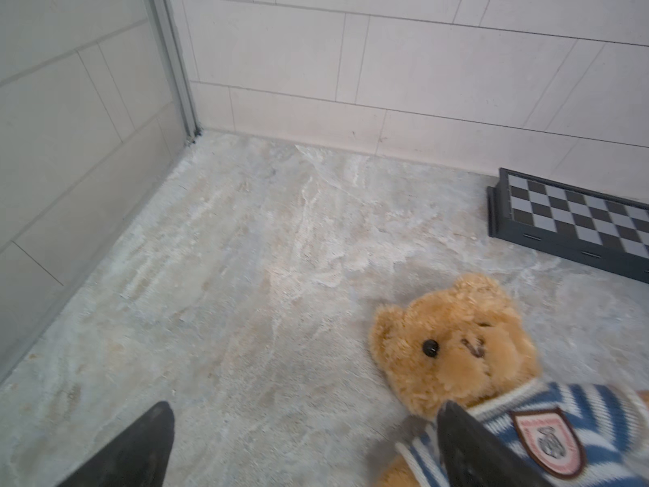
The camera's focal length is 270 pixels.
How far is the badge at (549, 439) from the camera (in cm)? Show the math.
Physical size ≈ 3.3 cm
Edges: (527, 452), (572, 428)
Apparent size = sqrt((572 - 527)^2 + (452 - 428)^2) = 51 px
Depth = focal length * physical size / apparent size = 270 * 3.3 / 51 = 17.5 cm
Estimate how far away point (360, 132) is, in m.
0.545
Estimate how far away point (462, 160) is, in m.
0.541
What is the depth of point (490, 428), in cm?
18.7
